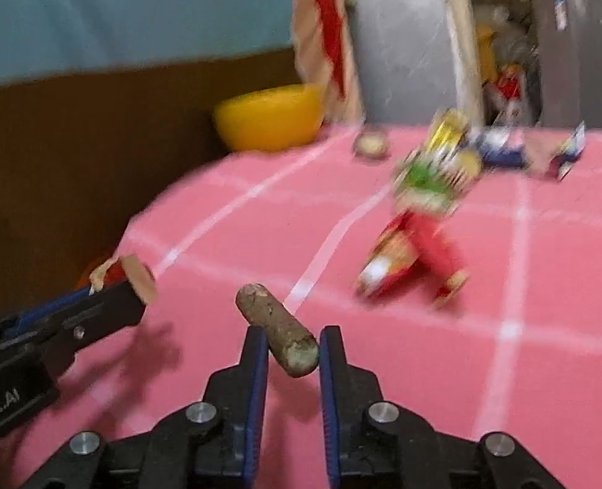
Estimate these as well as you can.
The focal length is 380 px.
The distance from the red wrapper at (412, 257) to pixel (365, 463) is 115 millimetres.
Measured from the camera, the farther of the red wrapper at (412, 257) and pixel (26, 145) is pixel (26, 145).
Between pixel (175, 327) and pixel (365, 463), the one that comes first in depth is pixel (365, 463).
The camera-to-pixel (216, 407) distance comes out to 80 millimetres.
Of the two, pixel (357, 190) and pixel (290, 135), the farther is pixel (290, 135).
